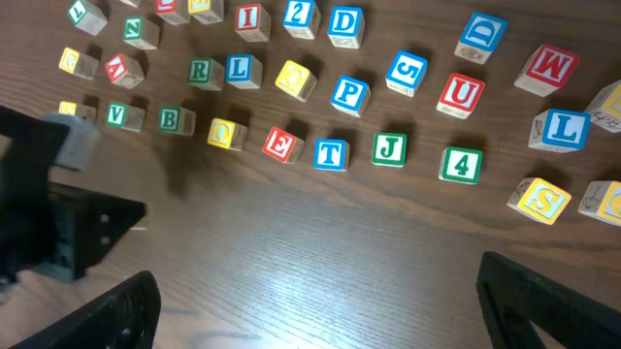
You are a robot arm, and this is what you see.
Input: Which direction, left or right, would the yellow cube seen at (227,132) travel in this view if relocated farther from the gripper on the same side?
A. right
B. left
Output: B.
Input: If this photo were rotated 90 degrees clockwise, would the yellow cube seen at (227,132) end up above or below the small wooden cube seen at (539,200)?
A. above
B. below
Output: A.
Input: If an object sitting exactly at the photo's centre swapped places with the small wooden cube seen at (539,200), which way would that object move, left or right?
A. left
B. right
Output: B.
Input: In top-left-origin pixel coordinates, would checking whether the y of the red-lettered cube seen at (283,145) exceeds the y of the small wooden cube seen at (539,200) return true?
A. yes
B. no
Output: B.
